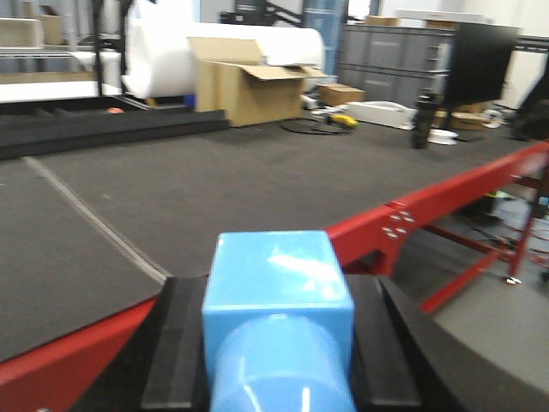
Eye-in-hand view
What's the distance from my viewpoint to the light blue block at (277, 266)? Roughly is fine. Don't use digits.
Ten centimetres
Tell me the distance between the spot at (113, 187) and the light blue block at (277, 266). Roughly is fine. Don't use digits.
One hundred one centimetres
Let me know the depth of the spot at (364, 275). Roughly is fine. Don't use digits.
Twelve centimetres
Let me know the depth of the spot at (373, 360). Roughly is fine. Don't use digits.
Nine centimetres
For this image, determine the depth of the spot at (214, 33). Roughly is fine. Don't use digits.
Two hundred six centimetres
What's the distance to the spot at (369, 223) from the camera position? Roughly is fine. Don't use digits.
One hundred two centimetres
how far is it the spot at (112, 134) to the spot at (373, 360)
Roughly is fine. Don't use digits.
One hundred thirty centimetres
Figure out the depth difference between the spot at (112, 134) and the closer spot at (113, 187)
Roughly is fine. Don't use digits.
Twenty-four centimetres
